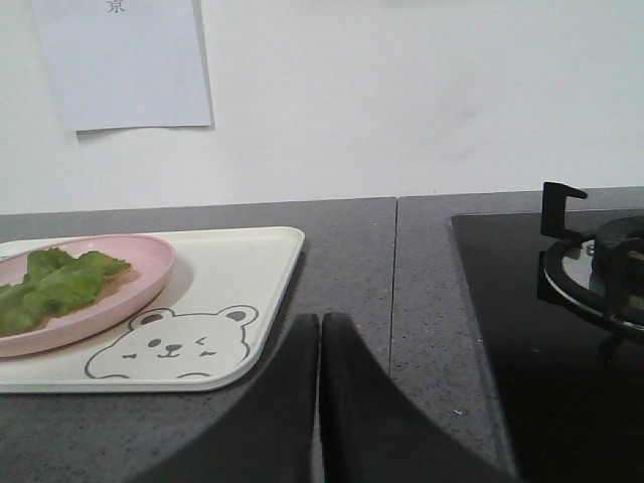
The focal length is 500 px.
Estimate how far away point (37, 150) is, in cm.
73.1
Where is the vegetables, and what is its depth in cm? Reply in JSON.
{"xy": [56, 286], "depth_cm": 42.8}
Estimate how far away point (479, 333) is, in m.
0.352
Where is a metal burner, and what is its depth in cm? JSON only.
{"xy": [600, 267], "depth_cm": 38.8}
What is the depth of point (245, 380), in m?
0.322
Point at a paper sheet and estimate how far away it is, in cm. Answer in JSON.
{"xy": [125, 60], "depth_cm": 66.1}
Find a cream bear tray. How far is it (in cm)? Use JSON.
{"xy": [248, 267], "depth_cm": 48.8}
